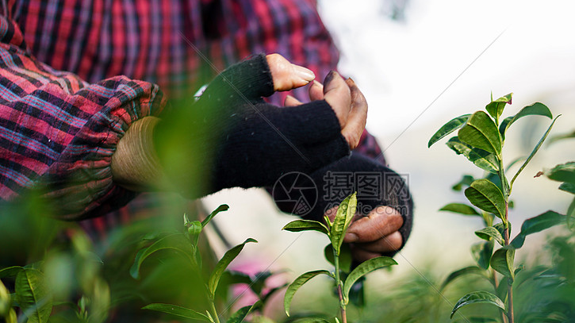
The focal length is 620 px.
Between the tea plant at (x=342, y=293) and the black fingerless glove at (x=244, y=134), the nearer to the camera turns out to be the tea plant.
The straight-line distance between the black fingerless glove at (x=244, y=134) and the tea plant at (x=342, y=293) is 0.229 meters.
